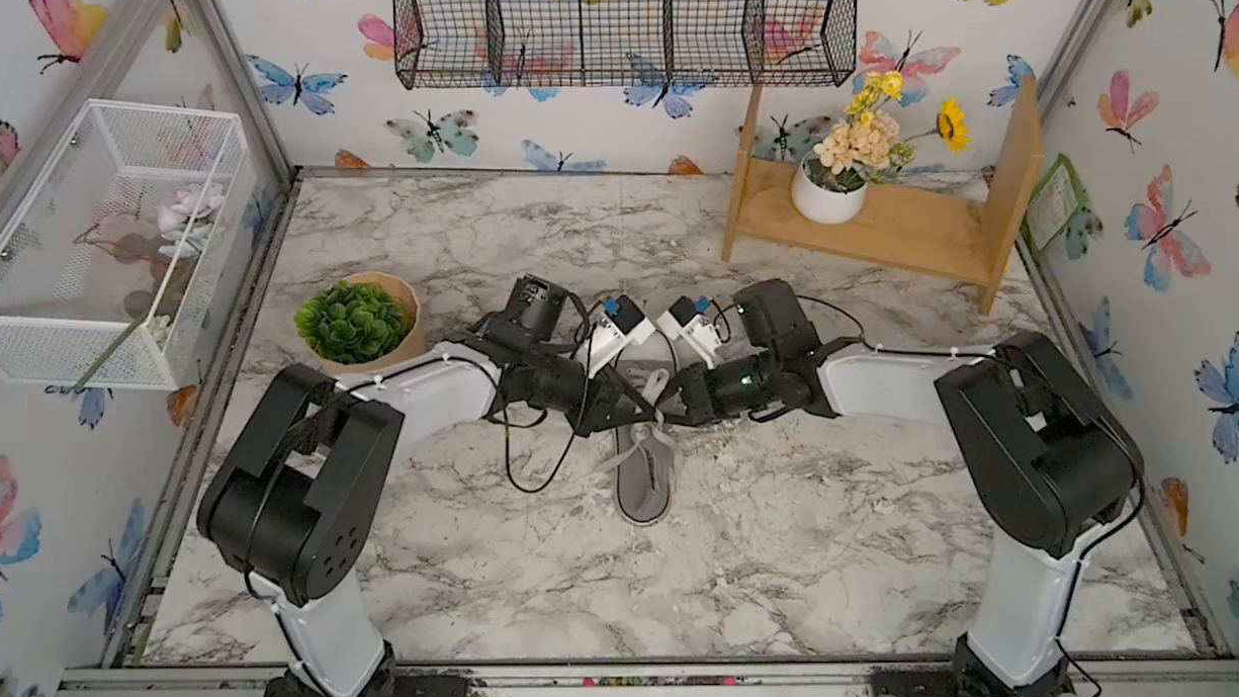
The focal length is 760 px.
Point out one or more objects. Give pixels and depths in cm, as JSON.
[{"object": "flowers in white pot", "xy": [865, 146], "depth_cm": 92.2}, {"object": "wooden shelf rack", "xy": [965, 234], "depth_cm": 106.2}]
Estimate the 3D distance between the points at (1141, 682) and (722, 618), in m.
0.43
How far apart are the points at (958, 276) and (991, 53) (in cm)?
33.6
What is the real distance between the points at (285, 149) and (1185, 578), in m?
1.36
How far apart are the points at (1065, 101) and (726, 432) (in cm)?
70.9
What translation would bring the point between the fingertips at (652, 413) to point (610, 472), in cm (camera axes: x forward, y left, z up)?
3.1, 4.9, -7.8
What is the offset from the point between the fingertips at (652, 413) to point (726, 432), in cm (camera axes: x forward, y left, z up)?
7.8, -9.7, -4.1
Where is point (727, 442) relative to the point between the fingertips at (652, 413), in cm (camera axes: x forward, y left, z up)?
7.1, -9.7, -5.2
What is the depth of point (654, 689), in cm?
77.3
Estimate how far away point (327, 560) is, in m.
0.48
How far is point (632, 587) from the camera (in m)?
0.84
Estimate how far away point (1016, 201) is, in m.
0.90
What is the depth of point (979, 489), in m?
0.55
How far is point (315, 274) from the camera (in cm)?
110.8
